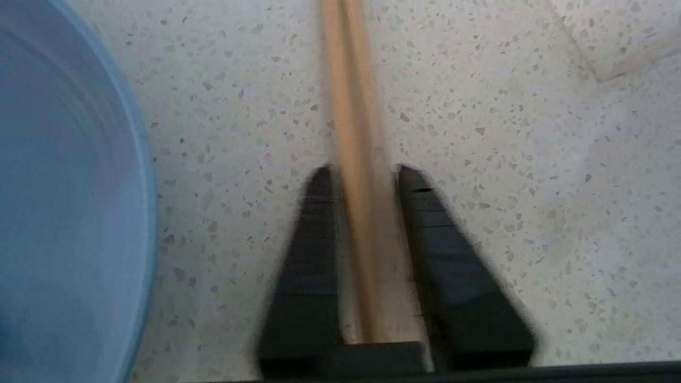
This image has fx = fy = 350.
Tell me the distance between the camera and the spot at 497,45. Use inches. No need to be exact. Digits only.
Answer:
6
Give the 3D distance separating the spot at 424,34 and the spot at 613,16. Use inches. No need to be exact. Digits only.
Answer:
3
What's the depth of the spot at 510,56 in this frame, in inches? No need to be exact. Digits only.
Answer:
6
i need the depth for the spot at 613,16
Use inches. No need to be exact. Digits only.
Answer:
6
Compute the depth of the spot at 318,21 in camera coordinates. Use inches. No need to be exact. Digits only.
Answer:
5
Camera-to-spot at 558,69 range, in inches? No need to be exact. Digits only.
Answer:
6
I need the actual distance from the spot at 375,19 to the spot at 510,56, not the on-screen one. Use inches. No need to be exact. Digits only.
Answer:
2
